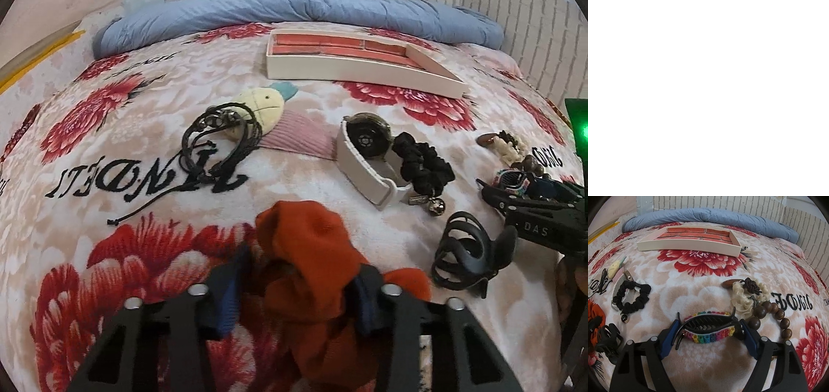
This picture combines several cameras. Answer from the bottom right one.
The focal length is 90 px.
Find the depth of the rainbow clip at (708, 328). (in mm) Approximately 103 mm.
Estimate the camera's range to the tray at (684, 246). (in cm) Approximately 22.3 cm.
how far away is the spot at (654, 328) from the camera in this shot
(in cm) Approximately 10.2 cm.
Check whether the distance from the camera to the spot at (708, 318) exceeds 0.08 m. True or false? True.
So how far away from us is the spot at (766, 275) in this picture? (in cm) Approximately 21.0 cm.
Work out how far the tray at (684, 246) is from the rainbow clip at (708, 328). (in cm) Approximately 22.1 cm.
